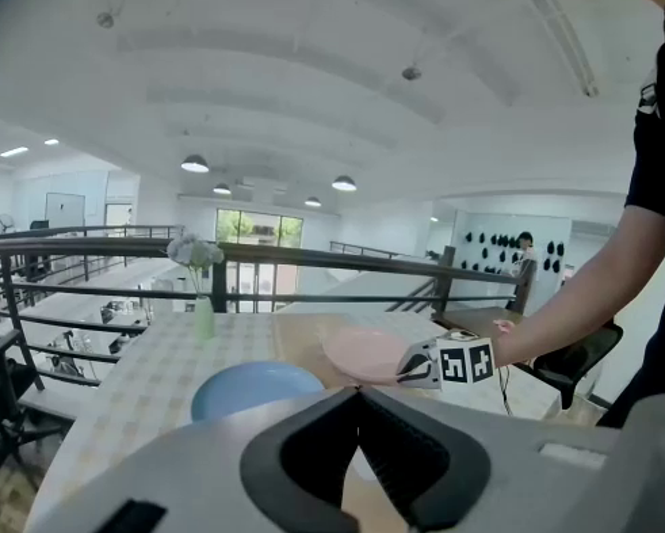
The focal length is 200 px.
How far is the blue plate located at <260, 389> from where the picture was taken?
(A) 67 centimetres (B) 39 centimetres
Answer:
B
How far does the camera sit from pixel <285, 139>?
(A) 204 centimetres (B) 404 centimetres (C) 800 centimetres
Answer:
B
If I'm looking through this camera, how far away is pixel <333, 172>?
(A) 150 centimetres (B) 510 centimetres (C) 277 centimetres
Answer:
B
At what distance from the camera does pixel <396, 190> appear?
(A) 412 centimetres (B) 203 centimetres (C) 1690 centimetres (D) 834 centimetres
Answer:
A
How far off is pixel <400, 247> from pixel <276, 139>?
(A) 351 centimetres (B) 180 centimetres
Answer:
A
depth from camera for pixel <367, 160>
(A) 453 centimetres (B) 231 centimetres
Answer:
A
